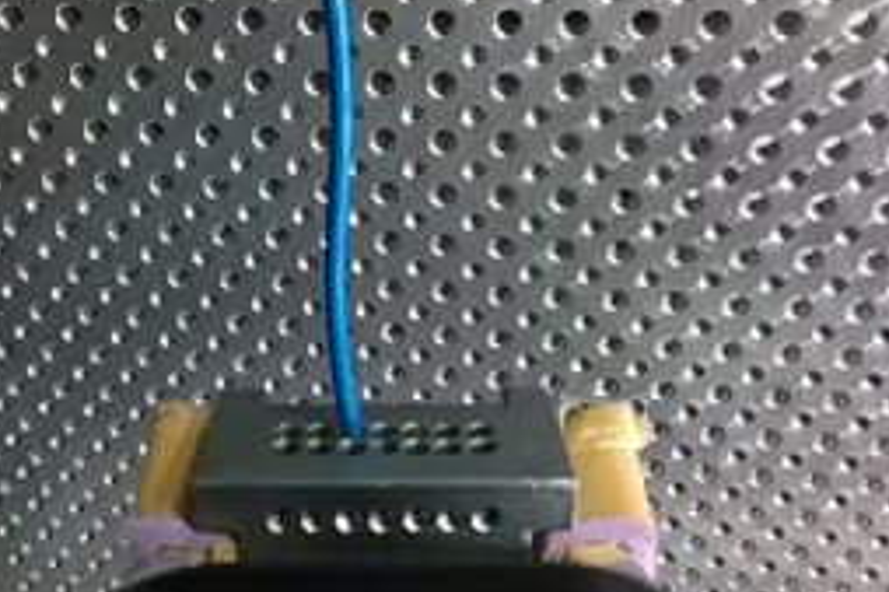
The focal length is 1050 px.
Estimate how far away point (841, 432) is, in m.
0.39
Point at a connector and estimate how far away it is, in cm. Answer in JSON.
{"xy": [379, 488], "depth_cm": 11.1}
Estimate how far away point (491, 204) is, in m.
0.36
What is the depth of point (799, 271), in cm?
35.3
